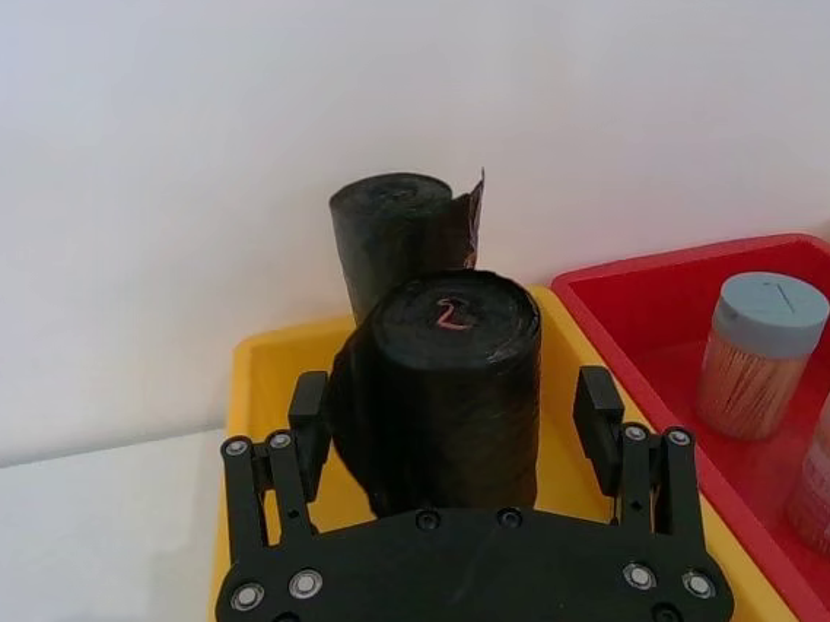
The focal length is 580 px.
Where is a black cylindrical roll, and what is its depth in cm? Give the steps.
Location: (401, 227)
Edges: (340, 255), (477, 224)
Span in the image = √((477 − 340)² + (255 − 224)²) = 140 px
Real span ≈ 5.4 cm
Distance from the camera = focal length × real span ÷ span in the image = 580 × 5.4 ÷ 140 = 22.4 cm
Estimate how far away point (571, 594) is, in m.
0.10
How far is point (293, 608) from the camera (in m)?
0.10
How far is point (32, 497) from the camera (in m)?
0.33
